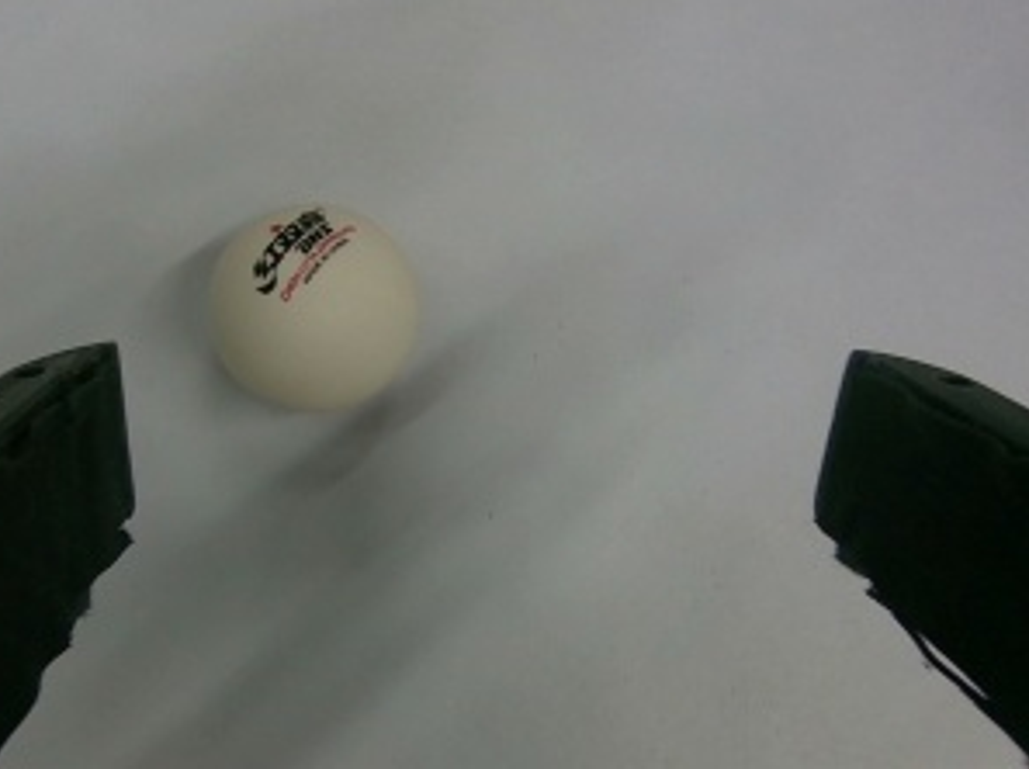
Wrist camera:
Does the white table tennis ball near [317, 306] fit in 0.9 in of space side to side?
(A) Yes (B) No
B
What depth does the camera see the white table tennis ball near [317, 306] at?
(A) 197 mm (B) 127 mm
B
